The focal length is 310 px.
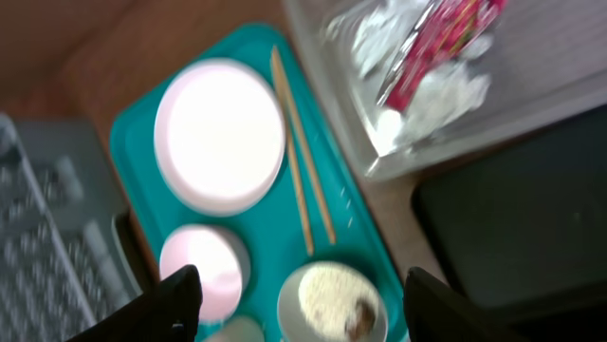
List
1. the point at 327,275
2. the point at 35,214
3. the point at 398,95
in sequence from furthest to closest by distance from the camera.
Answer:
the point at 35,214 > the point at 327,275 > the point at 398,95

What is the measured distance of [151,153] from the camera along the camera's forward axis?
0.437 meters

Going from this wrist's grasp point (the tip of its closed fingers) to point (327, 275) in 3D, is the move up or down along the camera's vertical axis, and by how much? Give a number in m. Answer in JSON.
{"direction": "down", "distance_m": 0.090}

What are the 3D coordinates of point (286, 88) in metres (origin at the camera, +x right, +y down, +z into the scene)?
(-0.016, -0.094, 0.358)

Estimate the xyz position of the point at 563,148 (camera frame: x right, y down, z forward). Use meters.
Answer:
(0.245, -0.019, 0.284)

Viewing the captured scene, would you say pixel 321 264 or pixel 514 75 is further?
pixel 321 264

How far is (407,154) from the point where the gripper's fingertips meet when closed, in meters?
0.263

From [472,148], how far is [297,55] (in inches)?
8.44

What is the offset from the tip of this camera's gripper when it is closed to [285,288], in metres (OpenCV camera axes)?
(-0.019, 0.111, 0.284)

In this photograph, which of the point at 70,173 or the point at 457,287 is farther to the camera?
the point at 70,173

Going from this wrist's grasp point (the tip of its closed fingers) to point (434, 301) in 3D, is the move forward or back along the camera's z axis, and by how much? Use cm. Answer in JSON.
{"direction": "back", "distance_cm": 2.2}

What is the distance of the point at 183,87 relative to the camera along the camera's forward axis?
0.390 meters

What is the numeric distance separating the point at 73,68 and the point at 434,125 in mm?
525

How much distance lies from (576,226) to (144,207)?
50.9 cm

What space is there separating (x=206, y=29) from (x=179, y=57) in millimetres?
53

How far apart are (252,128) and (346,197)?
13.8cm

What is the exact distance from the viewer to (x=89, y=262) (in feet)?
1.307

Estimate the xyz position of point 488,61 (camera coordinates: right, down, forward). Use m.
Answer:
(0.181, -0.104, 0.293)

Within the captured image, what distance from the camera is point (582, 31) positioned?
27.0 centimetres

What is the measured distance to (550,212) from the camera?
29.1 centimetres

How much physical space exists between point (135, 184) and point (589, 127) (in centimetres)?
53.5

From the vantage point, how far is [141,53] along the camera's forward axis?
1.412 feet

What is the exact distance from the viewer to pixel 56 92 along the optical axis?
489mm

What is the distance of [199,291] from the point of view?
3.83 inches

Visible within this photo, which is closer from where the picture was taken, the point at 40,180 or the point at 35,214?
the point at 40,180

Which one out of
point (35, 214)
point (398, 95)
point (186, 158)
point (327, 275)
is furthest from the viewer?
point (35, 214)

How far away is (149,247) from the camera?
0.458 metres
